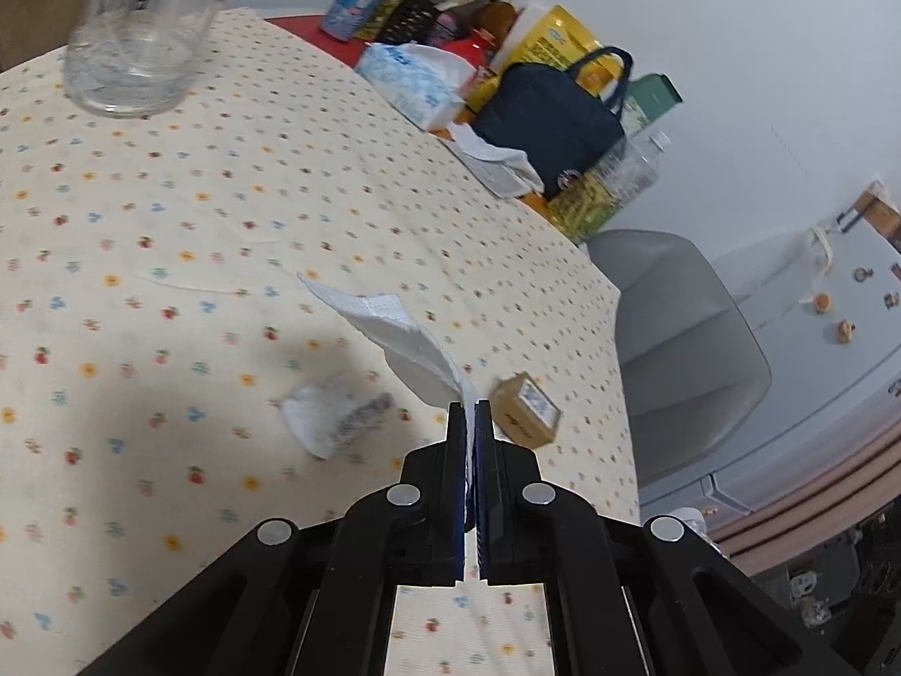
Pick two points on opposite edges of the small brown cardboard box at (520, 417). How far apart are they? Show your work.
Actual size ≈ 3.8 cm
Endpoints: (504, 431), (546, 395)
Size in pixels = √((546 − 504)² + (431 − 395)²) = 55 px
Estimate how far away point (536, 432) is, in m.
0.264
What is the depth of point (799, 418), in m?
0.790
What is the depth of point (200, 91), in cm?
25.7
